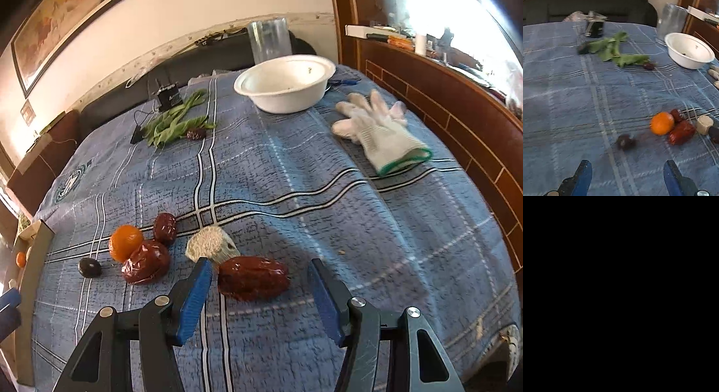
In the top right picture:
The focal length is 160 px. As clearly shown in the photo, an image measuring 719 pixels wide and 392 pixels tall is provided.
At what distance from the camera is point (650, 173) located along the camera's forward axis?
0.181 m

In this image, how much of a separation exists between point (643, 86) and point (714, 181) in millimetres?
211

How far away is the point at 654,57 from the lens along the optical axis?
421mm

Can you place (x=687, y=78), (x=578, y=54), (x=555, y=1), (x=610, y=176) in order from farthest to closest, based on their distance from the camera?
(x=555, y=1) > (x=578, y=54) > (x=687, y=78) > (x=610, y=176)

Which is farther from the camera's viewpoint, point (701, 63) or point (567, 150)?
point (701, 63)

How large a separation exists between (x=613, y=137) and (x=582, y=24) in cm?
49.6

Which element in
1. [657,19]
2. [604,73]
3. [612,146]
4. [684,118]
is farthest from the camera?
[657,19]

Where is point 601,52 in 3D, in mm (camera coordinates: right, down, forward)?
(-49, -116, 387)

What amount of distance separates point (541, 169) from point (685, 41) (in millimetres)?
491

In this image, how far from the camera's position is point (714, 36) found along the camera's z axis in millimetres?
795

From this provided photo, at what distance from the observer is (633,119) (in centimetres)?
24.5

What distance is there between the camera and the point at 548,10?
3.330 ft

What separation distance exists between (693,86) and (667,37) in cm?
17.6

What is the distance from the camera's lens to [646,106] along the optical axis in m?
0.265

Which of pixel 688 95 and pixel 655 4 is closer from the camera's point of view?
pixel 688 95

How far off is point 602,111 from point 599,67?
0.131 m

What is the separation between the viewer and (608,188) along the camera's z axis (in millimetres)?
160

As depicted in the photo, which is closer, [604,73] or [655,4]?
[604,73]

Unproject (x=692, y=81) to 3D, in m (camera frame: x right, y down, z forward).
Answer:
(0.161, -0.041, 0.340)

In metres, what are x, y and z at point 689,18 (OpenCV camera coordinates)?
(0.526, -0.648, 1.074)

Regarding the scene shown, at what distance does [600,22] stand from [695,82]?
1.056 feet

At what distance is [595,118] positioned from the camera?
0.236 m

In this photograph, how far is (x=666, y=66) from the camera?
387mm
